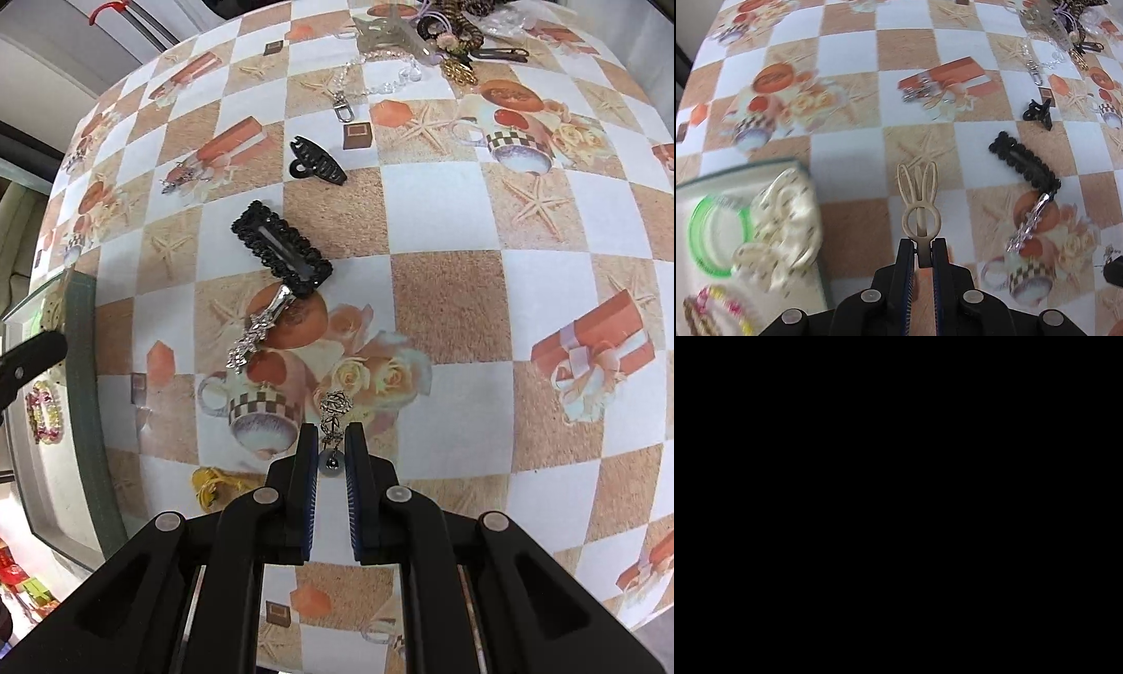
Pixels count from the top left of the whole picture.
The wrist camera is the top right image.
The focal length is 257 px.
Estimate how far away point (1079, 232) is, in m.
0.226
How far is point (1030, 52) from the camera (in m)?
0.278
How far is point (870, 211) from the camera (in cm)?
20.6
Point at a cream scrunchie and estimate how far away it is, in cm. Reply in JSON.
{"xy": [784, 225], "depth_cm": 14.7}
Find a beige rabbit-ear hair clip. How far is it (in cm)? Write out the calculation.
Location: (920, 204)
Endpoints: (902, 216), (940, 213)
Size in the image = sqrt((940 - 902)^2 + (216 - 213)^2) = 38 px
Real size ≈ 1.9 cm
Distance from the camera = focal length * real size / size in the image = 257 * 1.9 / 38 = 12.8 cm
